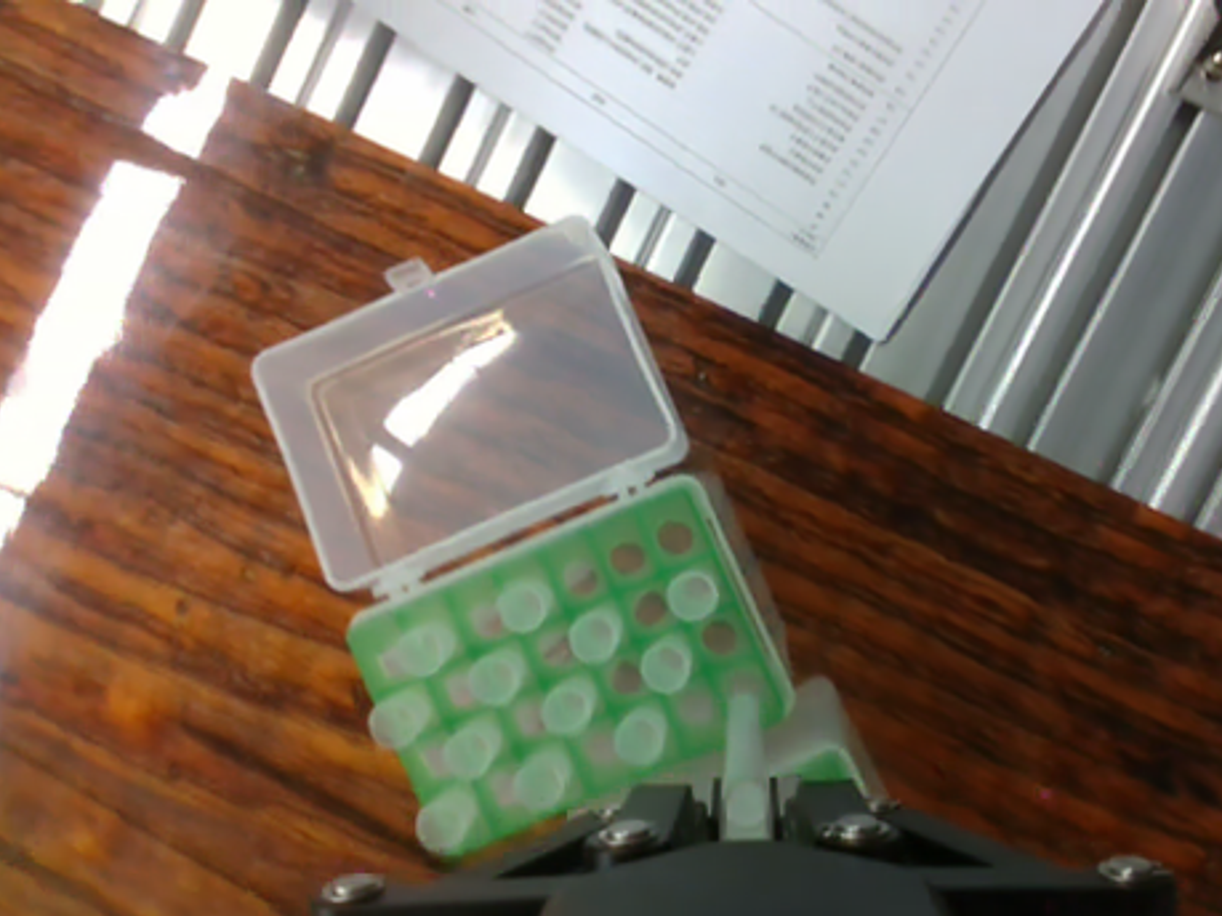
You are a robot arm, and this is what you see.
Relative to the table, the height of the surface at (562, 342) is 4.3 cm.
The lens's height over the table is 51.5 cm.
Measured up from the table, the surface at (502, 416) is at 3.3 cm.
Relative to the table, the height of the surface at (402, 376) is 6.8 cm.
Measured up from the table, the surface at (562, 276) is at 7.6 cm.
